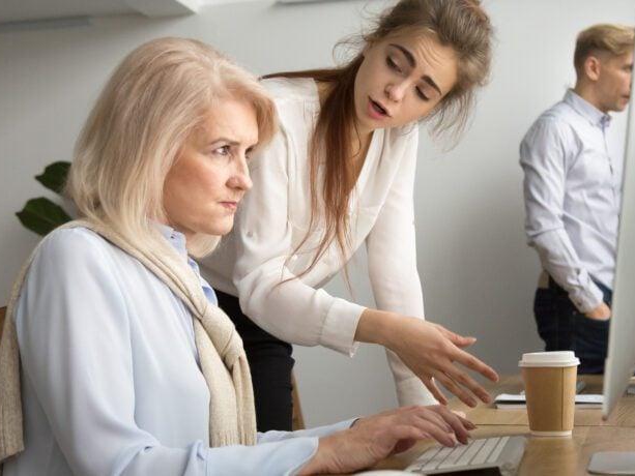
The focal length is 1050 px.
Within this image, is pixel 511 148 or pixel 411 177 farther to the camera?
pixel 511 148

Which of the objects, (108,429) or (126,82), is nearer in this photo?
(108,429)

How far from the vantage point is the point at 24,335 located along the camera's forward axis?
1.12m

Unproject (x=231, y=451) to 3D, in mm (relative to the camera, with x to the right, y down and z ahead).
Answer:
(-86, 215, 1060)

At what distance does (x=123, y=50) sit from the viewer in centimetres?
457

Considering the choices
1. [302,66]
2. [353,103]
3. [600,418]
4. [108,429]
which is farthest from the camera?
[302,66]

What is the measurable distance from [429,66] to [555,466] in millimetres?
1024

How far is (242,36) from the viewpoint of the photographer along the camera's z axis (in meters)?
4.44

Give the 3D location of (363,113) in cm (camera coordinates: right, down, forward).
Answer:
(8, -23, 193)

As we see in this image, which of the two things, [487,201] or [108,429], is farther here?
[487,201]

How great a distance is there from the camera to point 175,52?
1.34m

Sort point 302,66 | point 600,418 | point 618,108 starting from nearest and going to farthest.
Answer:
point 600,418
point 618,108
point 302,66

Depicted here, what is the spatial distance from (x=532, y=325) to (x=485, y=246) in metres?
0.37

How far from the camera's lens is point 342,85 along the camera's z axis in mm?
2002

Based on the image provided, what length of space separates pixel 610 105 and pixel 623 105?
0.05 meters

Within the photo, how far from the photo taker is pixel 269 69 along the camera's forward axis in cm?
439

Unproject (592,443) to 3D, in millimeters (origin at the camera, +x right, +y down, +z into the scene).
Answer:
(335, 251, 1268)

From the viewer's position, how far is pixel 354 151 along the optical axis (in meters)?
2.02

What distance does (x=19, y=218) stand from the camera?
4497 millimetres

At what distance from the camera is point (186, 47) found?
137 cm

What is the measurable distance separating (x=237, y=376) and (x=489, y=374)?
1.08 ft

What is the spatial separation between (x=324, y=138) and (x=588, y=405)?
2.20 ft

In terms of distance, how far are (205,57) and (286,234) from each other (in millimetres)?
510
